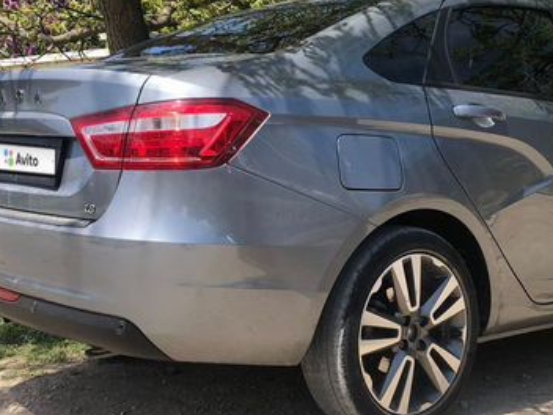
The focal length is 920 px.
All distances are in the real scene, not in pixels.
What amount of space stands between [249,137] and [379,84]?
0.67 metres

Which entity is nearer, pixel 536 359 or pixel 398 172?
pixel 398 172

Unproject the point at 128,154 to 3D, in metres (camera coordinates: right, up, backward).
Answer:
(-0.49, 0.18, -3.11)

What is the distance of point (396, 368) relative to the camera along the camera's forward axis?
342 cm

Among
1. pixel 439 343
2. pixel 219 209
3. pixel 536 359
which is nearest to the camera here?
pixel 219 209

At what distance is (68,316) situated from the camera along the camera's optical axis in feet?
10.7

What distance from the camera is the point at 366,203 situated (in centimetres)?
327

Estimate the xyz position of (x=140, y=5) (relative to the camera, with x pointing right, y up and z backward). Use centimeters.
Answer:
(-94, 141, -652)

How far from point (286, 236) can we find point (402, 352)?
0.71 m

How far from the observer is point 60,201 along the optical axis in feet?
10.8

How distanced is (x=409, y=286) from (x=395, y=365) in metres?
0.29

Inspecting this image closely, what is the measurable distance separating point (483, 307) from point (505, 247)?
0.88ft

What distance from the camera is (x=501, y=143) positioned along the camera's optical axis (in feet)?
12.3

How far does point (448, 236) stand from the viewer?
12.2 ft

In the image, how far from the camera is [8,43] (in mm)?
9232

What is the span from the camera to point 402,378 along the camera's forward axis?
344 centimetres

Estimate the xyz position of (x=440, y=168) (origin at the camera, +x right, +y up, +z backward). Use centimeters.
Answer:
(63, 15, -351)

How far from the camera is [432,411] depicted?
139 inches

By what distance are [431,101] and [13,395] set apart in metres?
2.25

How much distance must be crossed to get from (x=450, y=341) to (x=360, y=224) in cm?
70

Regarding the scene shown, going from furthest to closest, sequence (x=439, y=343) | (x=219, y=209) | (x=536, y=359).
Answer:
(x=536, y=359), (x=439, y=343), (x=219, y=209)

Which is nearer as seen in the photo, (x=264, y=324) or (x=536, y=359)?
(x=264, y=324)
